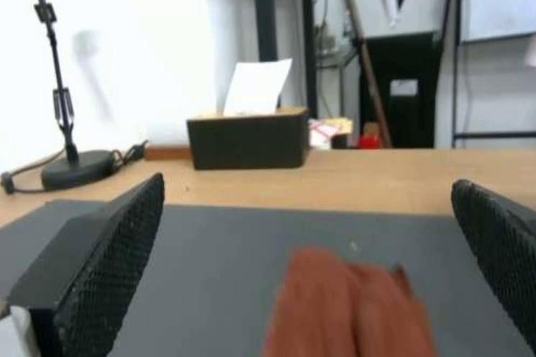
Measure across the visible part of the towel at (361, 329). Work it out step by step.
Physical span ≈ 12.5 cm
Opposite edges: (268, 329), (429, 329)
Span in pixels = 429 − 268 = 161 px
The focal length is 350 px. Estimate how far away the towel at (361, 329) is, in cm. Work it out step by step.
Distance = focal length × physical span / span in pixels = 350 × 12.5 / 161 = 27.2 cm
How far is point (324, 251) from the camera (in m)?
0.355
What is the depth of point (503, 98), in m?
2.764
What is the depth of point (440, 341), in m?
0.268
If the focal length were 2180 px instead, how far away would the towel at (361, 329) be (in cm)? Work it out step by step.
Distance = focal length × physical span / span in pixels = 2180 × 12.5 / 161 = 169.3 cm
